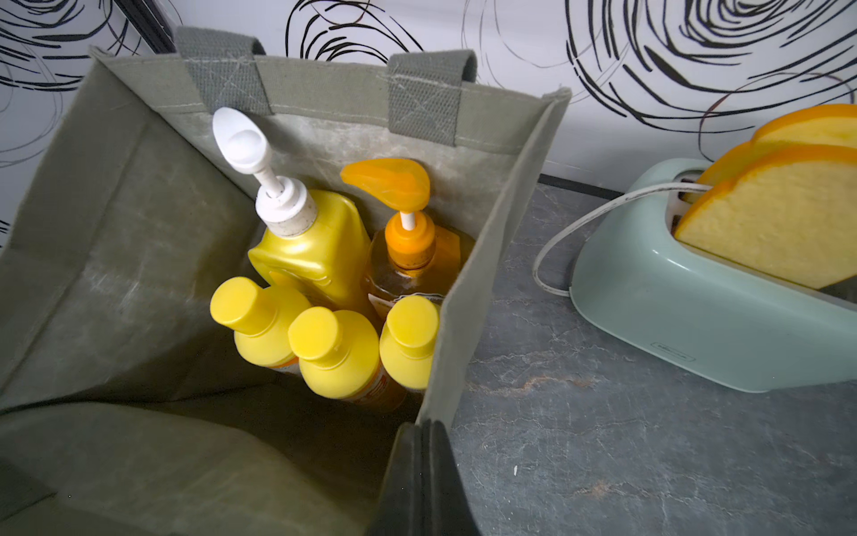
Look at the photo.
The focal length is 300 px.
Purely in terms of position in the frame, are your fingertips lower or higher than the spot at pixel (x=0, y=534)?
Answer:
Higher.
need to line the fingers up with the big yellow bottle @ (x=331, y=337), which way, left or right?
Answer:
Left.
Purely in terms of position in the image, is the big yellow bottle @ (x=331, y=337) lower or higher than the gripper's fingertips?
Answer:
Higher.
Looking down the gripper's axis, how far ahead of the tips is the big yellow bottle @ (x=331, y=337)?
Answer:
2.5 in.
